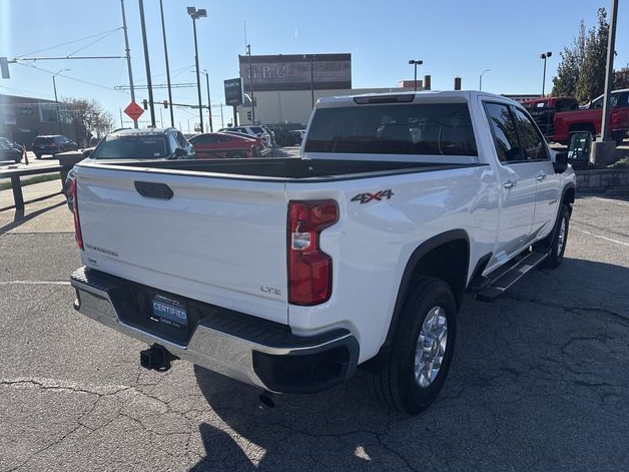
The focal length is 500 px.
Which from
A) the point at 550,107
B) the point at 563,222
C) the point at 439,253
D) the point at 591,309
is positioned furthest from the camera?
the point at 550,107

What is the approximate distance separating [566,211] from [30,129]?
247 feet

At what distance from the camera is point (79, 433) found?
3066mm

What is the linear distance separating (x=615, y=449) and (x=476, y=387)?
920 millimetres

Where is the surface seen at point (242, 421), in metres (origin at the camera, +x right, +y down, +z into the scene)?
(-0.46, 1.19, 3.19)

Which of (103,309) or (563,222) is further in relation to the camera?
(563,222)

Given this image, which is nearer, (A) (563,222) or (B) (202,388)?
(B) (202,388)

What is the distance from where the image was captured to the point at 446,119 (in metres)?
4.21

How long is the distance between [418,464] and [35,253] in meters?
6.87

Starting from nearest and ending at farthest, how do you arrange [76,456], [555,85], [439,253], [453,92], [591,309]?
[76,456], [439,253], [453,92], [591,309], [555,85]

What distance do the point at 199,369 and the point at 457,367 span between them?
2.00 metres

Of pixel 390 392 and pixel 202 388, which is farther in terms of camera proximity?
pixel 202 388

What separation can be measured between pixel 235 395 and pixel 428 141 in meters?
2.60

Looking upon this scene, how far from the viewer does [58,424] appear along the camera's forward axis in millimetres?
3170

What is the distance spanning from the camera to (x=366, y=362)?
9.63 ft

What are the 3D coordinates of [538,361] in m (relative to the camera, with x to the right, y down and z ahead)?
(1.77, 0.99, 3.92)

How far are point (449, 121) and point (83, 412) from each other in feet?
11.6

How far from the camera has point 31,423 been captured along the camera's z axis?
3190mm

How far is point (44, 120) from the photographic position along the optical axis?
69779 mm

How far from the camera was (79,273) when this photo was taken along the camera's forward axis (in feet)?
11.4

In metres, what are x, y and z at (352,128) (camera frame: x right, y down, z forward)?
(0.36, -1.03, 4.77)

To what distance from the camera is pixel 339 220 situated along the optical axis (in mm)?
2357

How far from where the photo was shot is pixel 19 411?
131 inches
